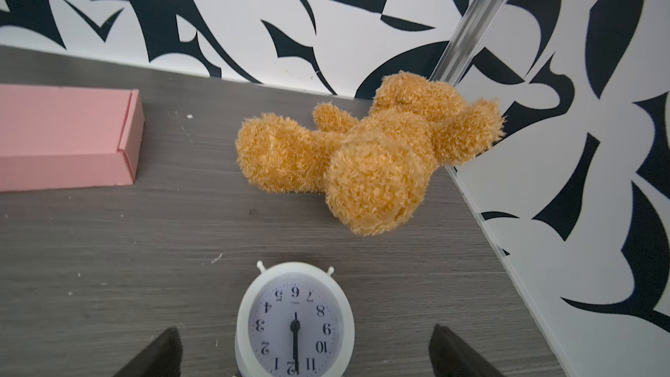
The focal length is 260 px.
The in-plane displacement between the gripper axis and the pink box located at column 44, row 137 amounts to twenty-four centimetres to the left and two centimetres up.
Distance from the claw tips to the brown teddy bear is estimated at eleven centimetres.
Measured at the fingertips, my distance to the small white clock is ten centimetres.
